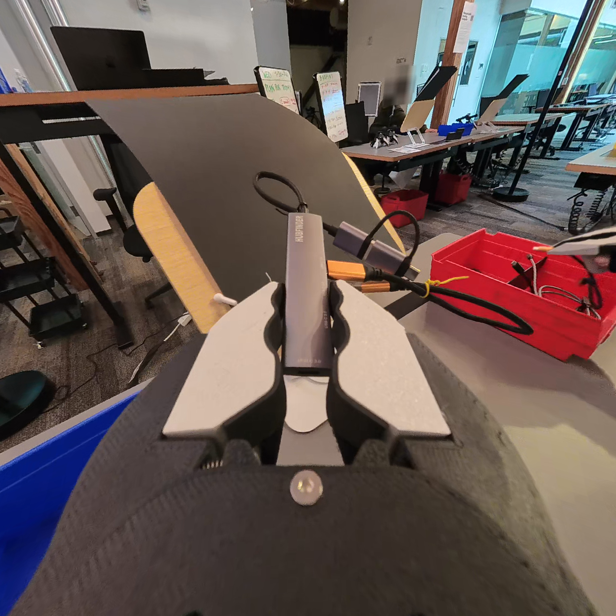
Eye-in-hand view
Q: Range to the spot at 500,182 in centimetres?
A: I'd say 357 centimetres.
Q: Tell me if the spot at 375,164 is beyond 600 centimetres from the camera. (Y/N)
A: N.
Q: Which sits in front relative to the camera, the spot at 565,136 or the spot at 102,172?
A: The spot at 102,172 is in front.
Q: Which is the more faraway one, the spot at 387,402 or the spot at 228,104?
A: It would be the spot at 228,104.
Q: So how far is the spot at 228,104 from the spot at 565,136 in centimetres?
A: Looks like 695 centimetres.
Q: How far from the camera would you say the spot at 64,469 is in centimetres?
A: Approximately 31 centimetres.
